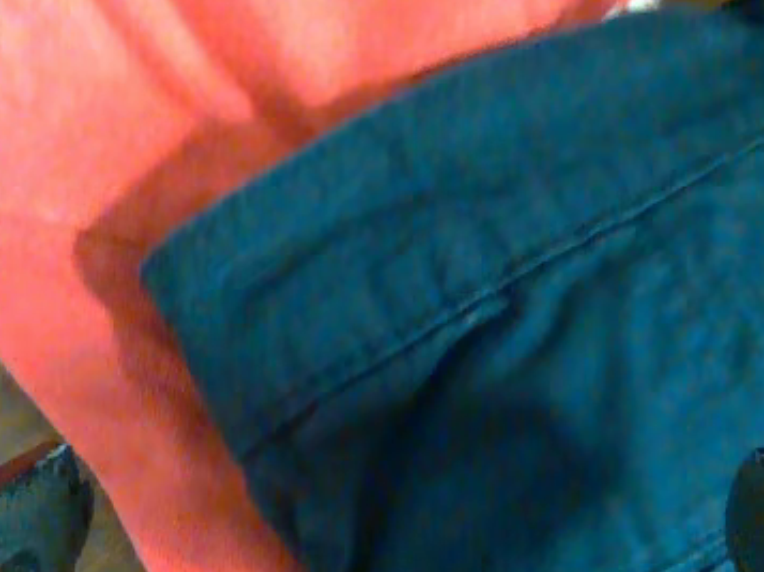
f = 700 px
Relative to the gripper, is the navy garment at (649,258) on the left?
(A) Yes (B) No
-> B
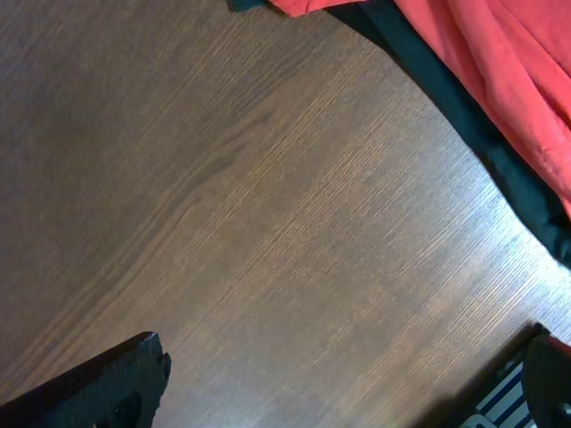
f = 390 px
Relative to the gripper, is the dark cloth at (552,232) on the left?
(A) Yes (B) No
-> B
